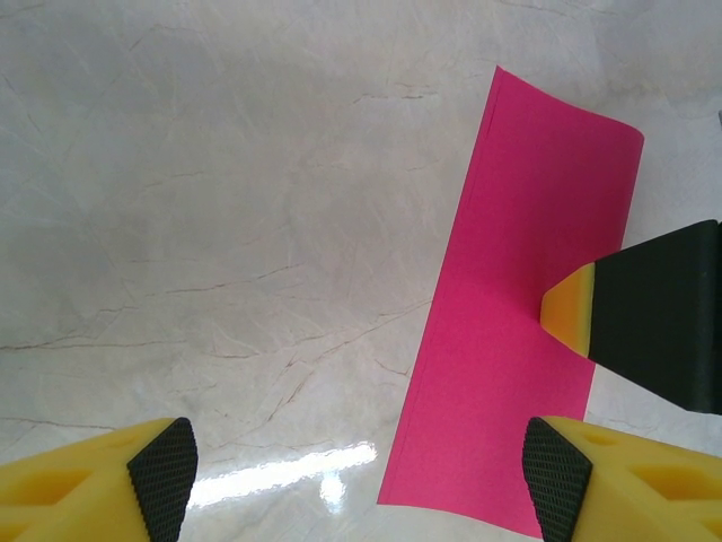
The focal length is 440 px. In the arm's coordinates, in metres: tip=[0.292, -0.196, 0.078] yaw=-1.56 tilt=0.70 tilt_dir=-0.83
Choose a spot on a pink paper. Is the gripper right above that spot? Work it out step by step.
Pink paper: at (543, 211)
Spot straight below the gripper: (257, 379)
Error right in the image ~ 0.139 m
Error up in the image ~ 0.063 m
Image right, in the arm's axes = (cos(yaw), sin(yaw)) = (cos(-1.56), sin(-1.56)) = (0.011, -1.000)
Image up, in the arm's axes = (-sin(yaw), cos(yaw)) = (1.000, 0.011)
Move = error right * image right + error up * image up = 0.139 * (0.011, -1.000) + 0.063 * (1.000, 0.011) = (0.065, -0.138) m
Target = tip + move = (0.292, -0.196) + (0.065, -0.138) = (0.357, -0.334) m
Distance to move = sqrt(0.065**2 + (-0.138)**2) = 0.153 m
Lined up (within 0.02 m)? 0.153 >= 0.02, so no
